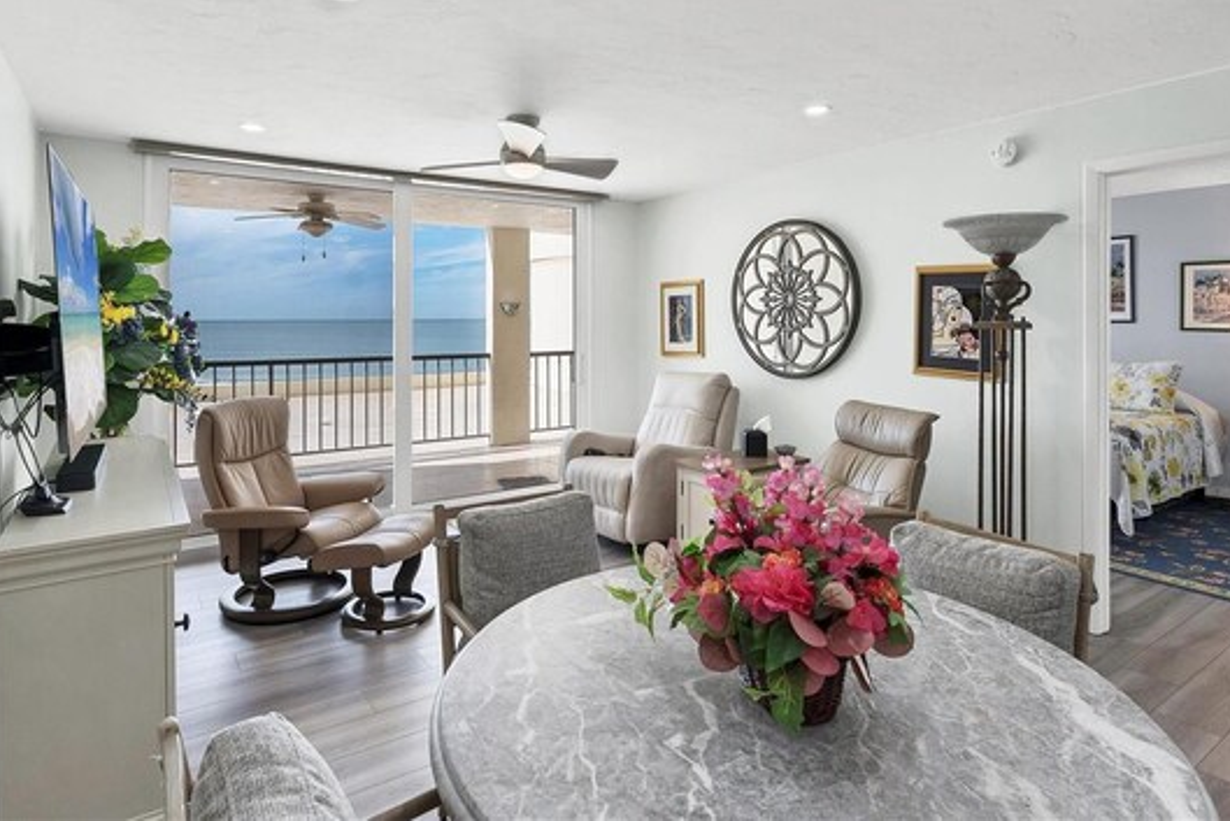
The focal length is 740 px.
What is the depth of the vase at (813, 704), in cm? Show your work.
Edges: (739, 674), (847, 669)
Actual size ≈ 17.3 cm
Size in pixels = √((847 − 739)² + (674 − 669)²) = 108 px
Depth = focal length × actual size / size in pixels = 740 × 17.3 / 108 = 118.5 cm
